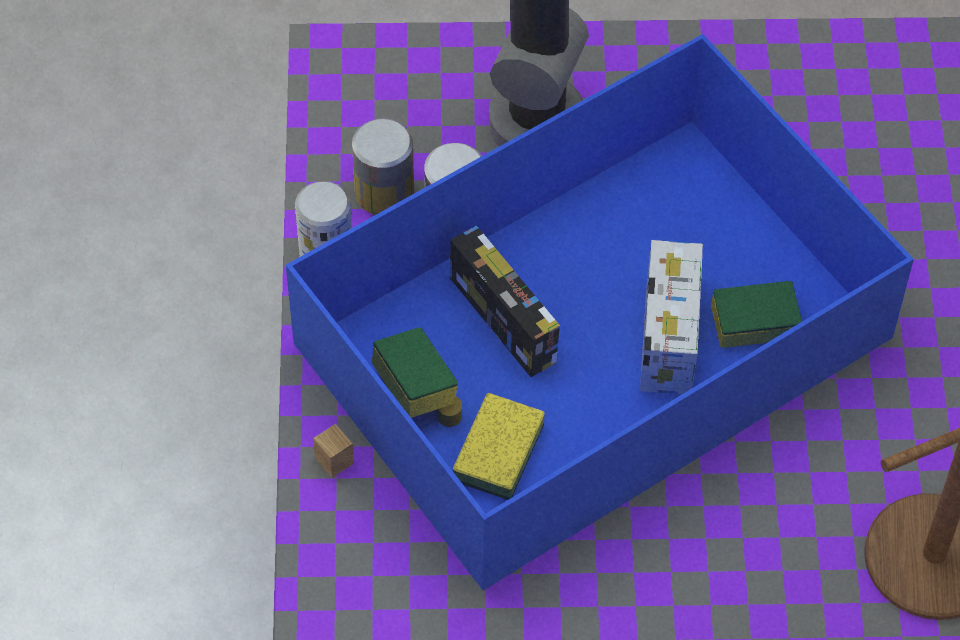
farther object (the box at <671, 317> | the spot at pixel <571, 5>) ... spot at pixel <571, 5>
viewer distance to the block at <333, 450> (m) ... 3.0
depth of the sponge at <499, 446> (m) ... 3.0
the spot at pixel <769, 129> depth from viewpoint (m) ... 3.1
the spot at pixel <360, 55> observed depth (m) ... 3.3
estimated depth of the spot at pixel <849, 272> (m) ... 3.1
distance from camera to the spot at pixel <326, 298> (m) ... 3.1
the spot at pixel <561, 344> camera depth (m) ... 3.1
